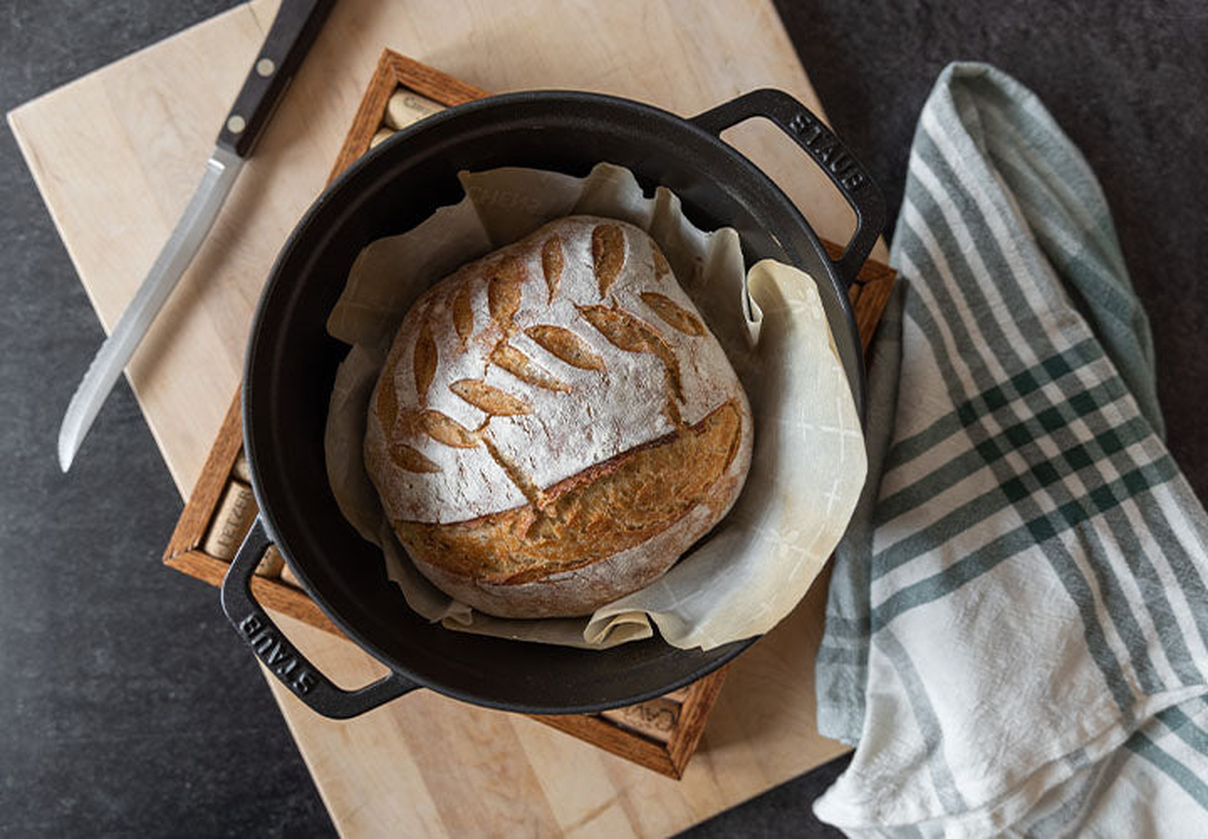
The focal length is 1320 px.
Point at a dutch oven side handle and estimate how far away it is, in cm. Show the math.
Pixel: (286, 651)
Opposite edges: (227, 571), (358, 715)
Apparent span = sqrt((358 - 227)^2 + (715 - 571)^2) = 195 px
Real span ≈ 7.9 cm
Depth = focal length * real span / apparent span = 1320 * 7.9 / 195 = 53.5 cm
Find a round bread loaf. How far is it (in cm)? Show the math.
Pixel: (556, 425)
Opposite edges: (465, 599), (653, 240)
Apparent span = sqrt((653 - 465)^2 + (599 - 240)^2) = 405 px
Real span ≈ 17.2 cm
Depth = focal length * real span / apparent span = 1320 * 17.2 / 405 = 56.1 cm
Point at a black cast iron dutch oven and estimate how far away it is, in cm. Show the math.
Pixel: (312, 373)
Opposite edges: (277, 675), (755, 91)
Apparent span = sqrt((755 - 277)^2 + (675 - 91)^2) = 755 px
Real span ≈ 31.3 cm
Depth = focal length * real span / apparent span = 1320 * 31.3 / 755 = 54.7 cm
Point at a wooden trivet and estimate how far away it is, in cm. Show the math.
Pixel: (275, 584)
Opposite edges: (331, 171), (673, 776)
Apparent span = sqrt((673 - 331)^2 + (776 - 171)^2) = 695 px
Real span ≈ 33.4 cm
Depth = focal length * real span / apparent span = 1320 * 33.4 / 695 = 63.4 cm
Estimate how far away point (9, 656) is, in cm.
83.8
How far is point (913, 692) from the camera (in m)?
0.656
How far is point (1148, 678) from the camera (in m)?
0.654
